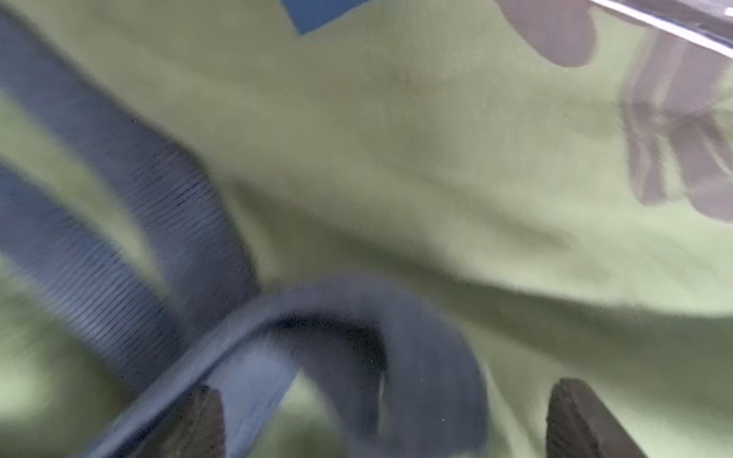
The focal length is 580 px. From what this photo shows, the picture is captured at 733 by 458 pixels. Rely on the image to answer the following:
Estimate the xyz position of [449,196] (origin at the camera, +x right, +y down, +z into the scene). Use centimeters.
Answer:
(1.9, -0.8, 13.6)

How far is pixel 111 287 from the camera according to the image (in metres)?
0.13

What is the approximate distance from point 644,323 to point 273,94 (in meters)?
0.10

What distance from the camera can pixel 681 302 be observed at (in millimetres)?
147

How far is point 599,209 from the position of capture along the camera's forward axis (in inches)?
5.59

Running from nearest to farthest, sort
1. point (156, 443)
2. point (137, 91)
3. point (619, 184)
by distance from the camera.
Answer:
point (156, 443)
point (137, 91)
point (619, 184)

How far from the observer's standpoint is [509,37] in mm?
133

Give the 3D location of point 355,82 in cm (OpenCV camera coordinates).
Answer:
(-0.3, -3.2, 13.0)

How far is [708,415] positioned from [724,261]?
3.4 cm

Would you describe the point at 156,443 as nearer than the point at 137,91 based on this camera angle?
Yes

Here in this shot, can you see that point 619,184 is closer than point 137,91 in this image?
No

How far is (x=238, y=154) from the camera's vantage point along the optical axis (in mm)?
127

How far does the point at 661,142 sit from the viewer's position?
5.67 inches

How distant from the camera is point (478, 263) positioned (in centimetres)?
13.8

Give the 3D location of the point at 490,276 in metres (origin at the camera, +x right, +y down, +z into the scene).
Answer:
(0.029, 0.009, 0.139)

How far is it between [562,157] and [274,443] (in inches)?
3.40

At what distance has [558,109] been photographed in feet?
0.45

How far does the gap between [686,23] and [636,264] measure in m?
0.06

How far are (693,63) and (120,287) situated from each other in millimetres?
144

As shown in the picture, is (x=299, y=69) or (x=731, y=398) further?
(x=731, y=398)

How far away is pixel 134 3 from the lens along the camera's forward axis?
0.384 feet

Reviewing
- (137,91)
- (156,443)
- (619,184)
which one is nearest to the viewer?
(156,443)
